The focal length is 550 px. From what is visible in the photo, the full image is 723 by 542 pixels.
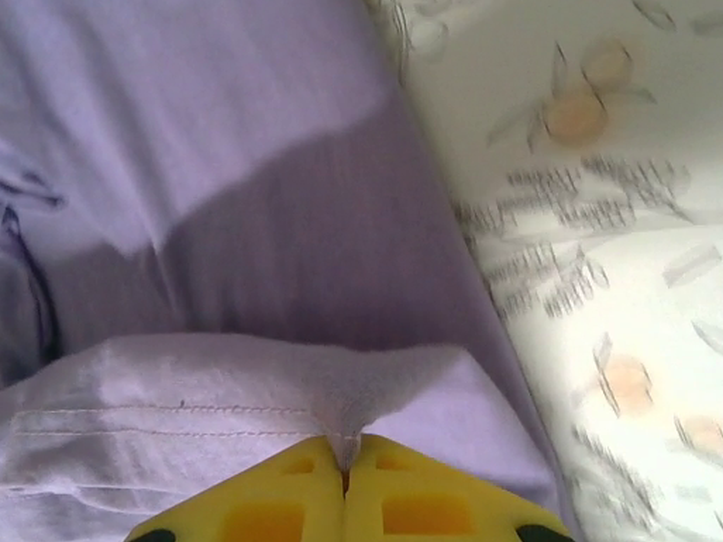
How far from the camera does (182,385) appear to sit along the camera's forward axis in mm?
124

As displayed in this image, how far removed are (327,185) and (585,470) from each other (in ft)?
0.320

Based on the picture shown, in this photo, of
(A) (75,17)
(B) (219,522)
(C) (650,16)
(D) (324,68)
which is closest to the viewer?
(B) (219,522)

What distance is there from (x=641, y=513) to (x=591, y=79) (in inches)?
4.11

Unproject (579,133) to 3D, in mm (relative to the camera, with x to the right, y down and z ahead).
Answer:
(45, -29, 115)

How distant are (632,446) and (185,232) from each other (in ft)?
0.446

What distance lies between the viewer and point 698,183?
10.8 cm

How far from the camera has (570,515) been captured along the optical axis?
0.481ft

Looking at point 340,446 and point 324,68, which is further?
point 324,68

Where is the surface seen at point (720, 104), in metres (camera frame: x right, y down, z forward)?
(0.066, -0.031, 0.102)

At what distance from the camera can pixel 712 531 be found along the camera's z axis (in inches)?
5.21

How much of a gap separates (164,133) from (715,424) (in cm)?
15.9

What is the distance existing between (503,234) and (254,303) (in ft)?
0.253

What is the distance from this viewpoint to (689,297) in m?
0.116

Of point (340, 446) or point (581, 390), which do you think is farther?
point (581, 390)

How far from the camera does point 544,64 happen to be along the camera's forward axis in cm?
11.3

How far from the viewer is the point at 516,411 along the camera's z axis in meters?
0.139

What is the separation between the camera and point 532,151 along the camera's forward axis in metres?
0.120

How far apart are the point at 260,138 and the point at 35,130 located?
0.078 meters

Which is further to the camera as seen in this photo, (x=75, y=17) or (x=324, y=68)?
(x=75, y=17)

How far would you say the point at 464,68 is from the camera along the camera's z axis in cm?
12.0

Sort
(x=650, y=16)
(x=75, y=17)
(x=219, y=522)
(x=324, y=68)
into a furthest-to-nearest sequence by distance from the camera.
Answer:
(x=75, y=17) > (x=324, y=68) > (x=650, y=16) > (x=219, y=522)

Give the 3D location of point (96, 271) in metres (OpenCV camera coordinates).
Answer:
(-0.097, 0.000, 0.197)
